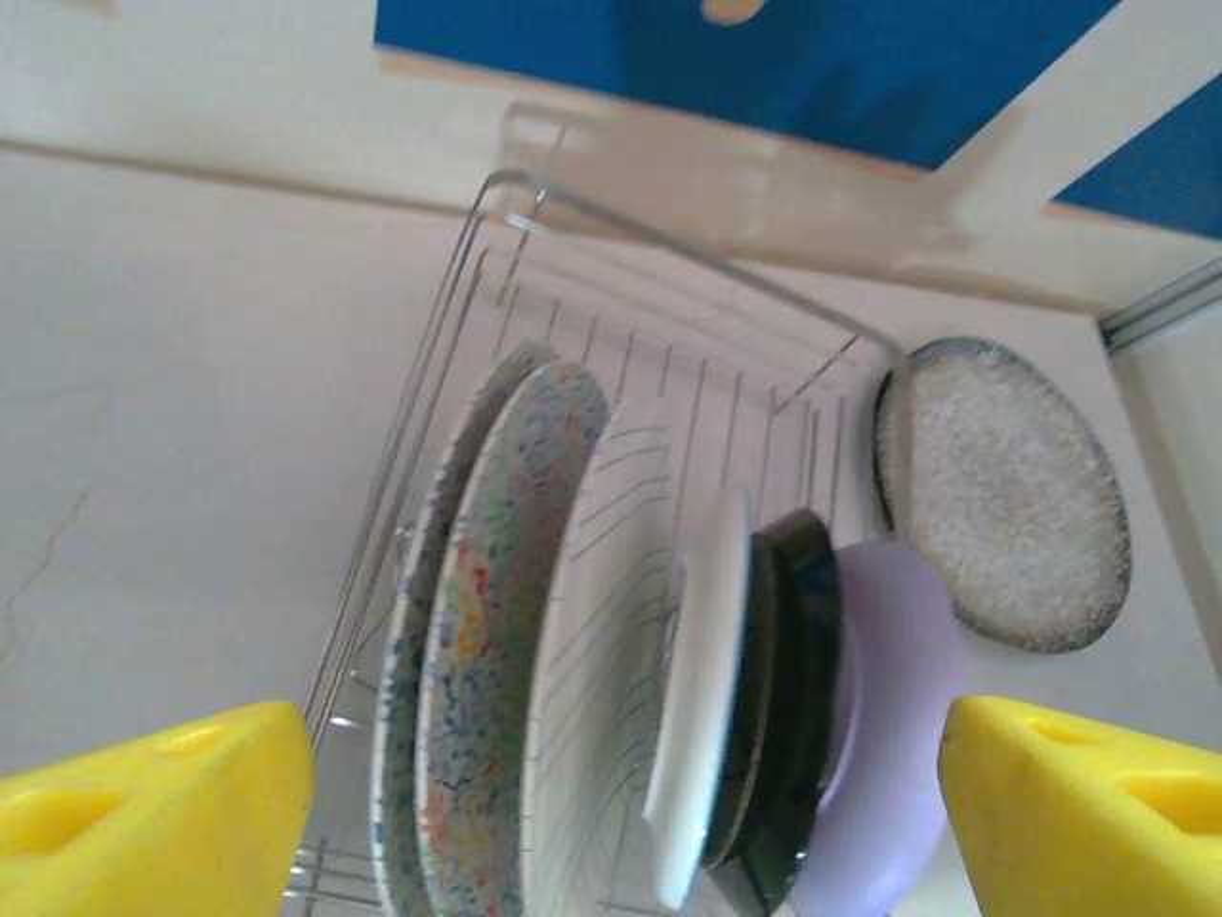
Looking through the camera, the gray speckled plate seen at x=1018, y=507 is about 64 cm away.
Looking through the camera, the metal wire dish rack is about 59 cm away.
